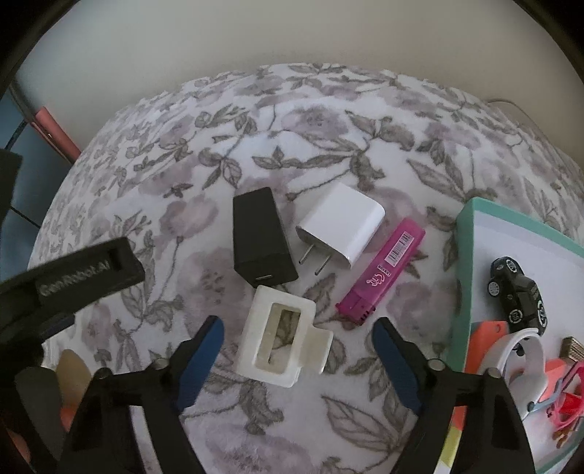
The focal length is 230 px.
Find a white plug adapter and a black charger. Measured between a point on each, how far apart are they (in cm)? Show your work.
White plug adapter: at (341, 226), depth ≈ 13.2 cm
Black charger: at (261, 242), depth ≈ 11.9 cm
Difference in the image plane ≈ 4.7 cm
Depth difference = 13.2 - 11.9 = 1.3 cm
Straight-line distance = √(difference in the image plane² + depth difference²) = √(4.7² + 1.3²) = 4.9 cm
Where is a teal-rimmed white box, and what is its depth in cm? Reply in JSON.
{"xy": [464, 276], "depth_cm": 11.5}
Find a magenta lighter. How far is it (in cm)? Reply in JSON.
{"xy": [383, 272], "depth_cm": 13.3}
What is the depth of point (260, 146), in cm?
19.8
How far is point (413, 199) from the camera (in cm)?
15.8
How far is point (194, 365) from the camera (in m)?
0.07
